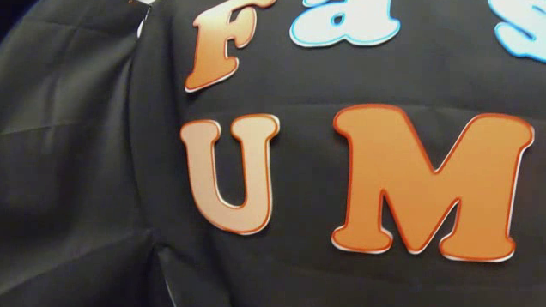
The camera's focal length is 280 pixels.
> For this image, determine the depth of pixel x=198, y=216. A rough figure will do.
Looks like 82 centimetres.
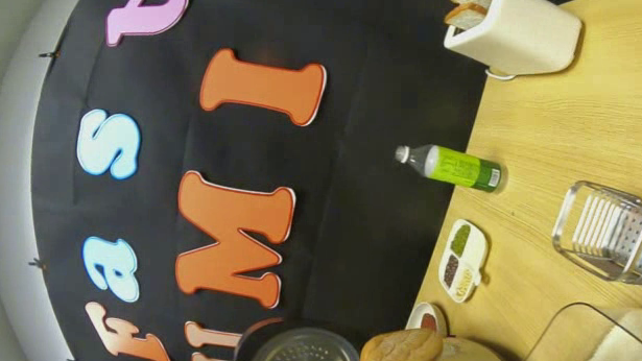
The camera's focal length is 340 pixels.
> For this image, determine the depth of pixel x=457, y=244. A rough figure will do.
Looks like 65 centimetres.
